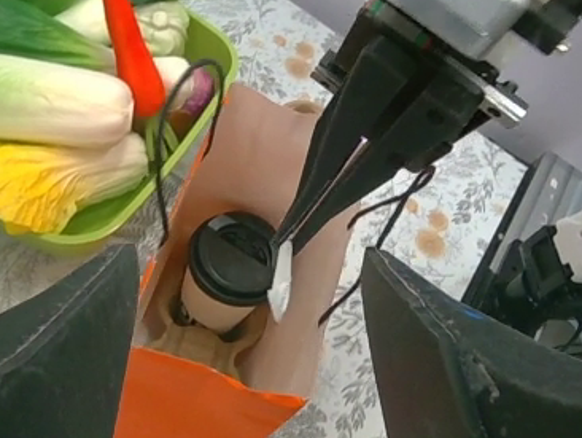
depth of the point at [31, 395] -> 8.0 cm
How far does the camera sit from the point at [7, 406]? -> 7.2 cm
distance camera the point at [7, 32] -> 55.7 cm
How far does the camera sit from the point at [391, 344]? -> 12.3 cm
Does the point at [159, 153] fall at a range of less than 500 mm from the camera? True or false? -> false
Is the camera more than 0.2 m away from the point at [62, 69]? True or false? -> true
